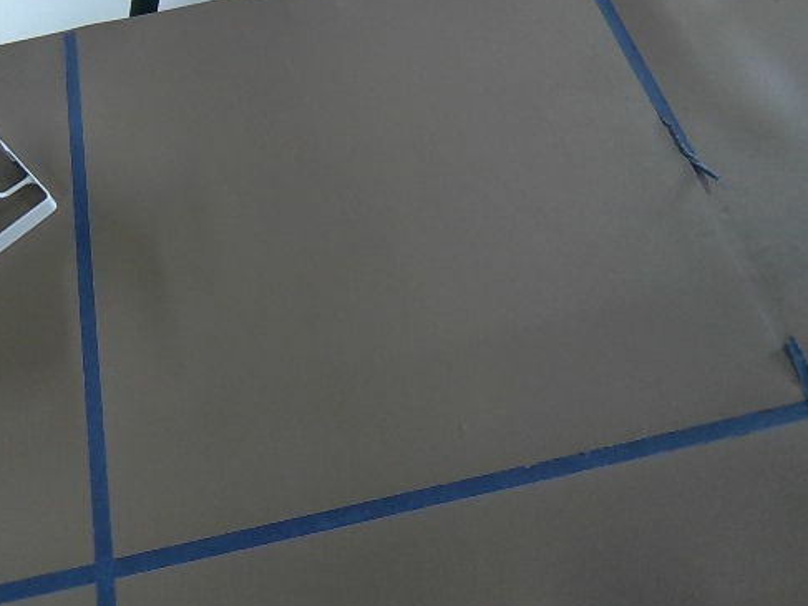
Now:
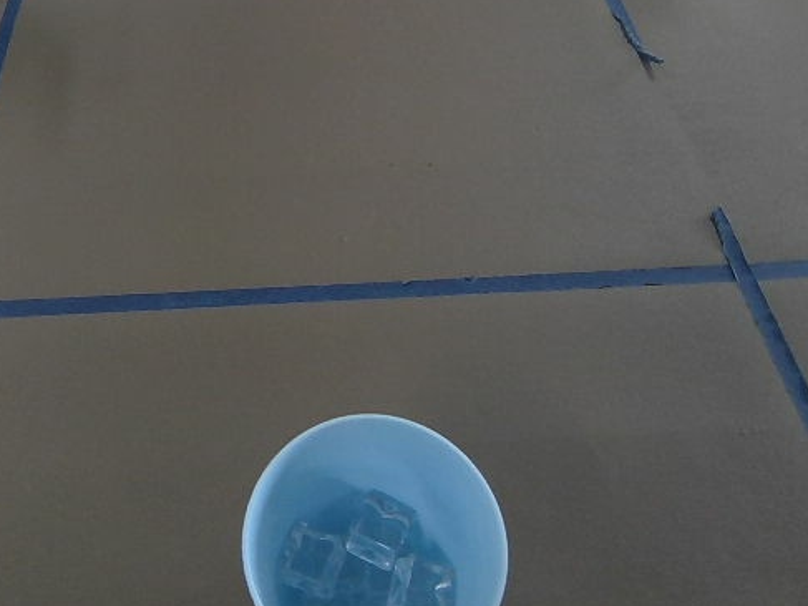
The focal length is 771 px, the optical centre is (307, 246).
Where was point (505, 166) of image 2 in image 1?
[591, 321]
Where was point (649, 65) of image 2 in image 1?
[705, 179]
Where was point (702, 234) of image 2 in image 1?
[779, 370]
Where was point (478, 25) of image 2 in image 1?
[534, 152]
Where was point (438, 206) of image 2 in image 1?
[540, 376]
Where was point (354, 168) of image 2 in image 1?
[454, 344]
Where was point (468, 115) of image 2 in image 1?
[546, 264]
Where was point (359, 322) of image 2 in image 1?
[496, 517]
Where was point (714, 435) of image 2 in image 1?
out of view
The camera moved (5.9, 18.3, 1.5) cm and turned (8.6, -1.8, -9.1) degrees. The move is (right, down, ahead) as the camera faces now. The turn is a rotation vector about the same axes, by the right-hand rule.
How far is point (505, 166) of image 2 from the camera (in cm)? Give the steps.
Match in image 1: (591, 321)
Lens distortion: small
Without the rotation = (591, 321) rotated by (-8.6, 1.8, 9.1) degrees = (603, 490)
Parallax in y = 490 - 166 = 324 px
Pixels from centre = 490 - 246 = 244 px
Depth = (focal length * move down - pixels from centre * move ahead) / parallax = (771 * 18.3 - 244 * 1.5) / 324 = (14109.3 - 366) / 324 = 13743.3 / 324 = 42.4 cm
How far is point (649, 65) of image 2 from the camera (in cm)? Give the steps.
Match in image 1: (705, 179)
Lens distortion: small
Without the rotation = (705, 179) rotated by (-8.6, 1.8, 9.1) degrees = (734, 362)
Parallax in y = 362 - 65 = 297 px
Pixels from centre = 362 - 246 = 116 px
Depth = (focal length * move down - pixels from centre * move ahead) / parallax = (771 * 18.3 - 116 * 1.5) / 297 = (14109.3 - 174) / 297 = 13935.3 / 297 = 46.9 cm
